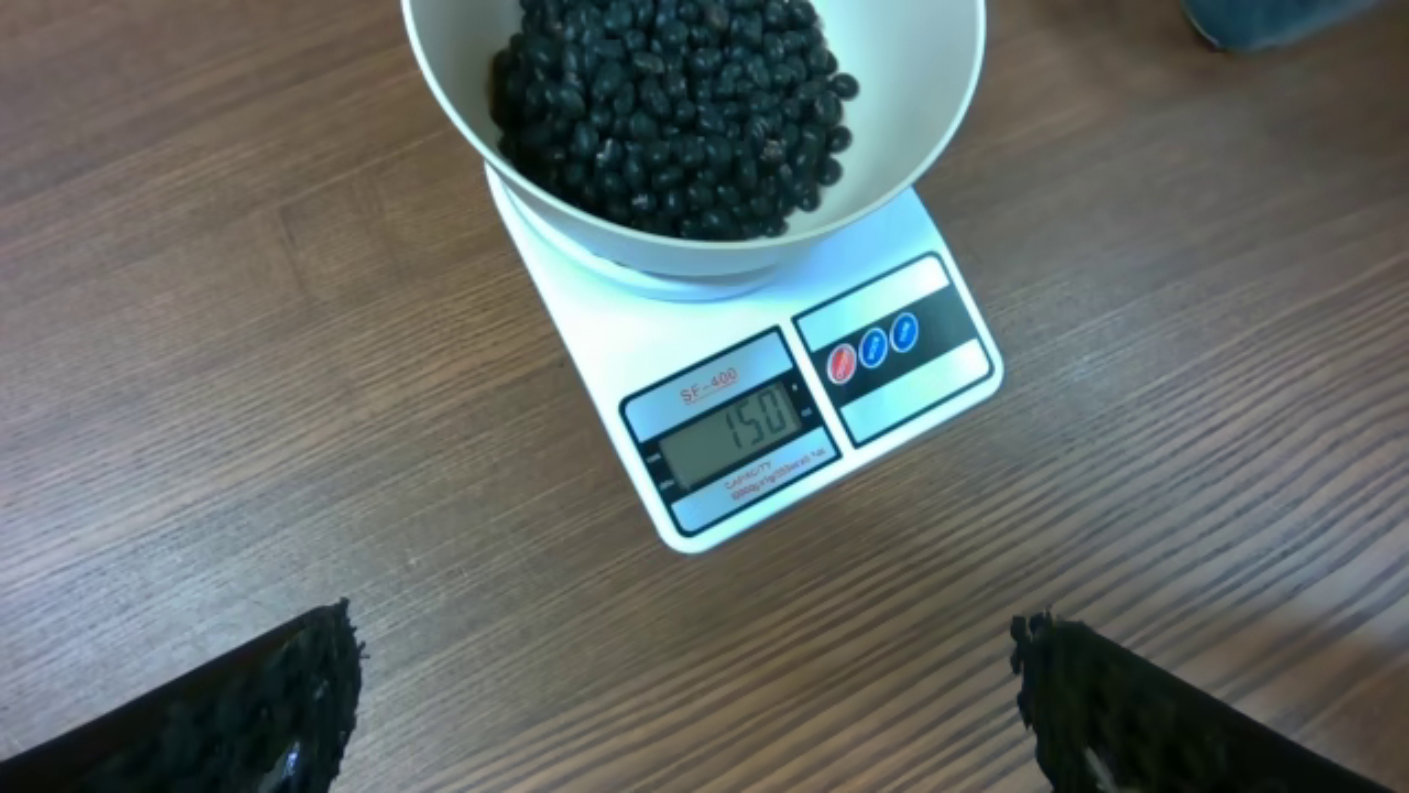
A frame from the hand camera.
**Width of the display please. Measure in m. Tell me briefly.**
The span of the display from edge to edge is 0.020 meters.

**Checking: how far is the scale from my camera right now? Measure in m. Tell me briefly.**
From the viewpoint of this photo, the scale is 0.268 meters away.

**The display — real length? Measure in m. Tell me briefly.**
Taking its longest dimension, the display measures about 0.051 meters.

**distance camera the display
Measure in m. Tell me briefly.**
The estimated depth of the display from the camera is 0.266 meters.

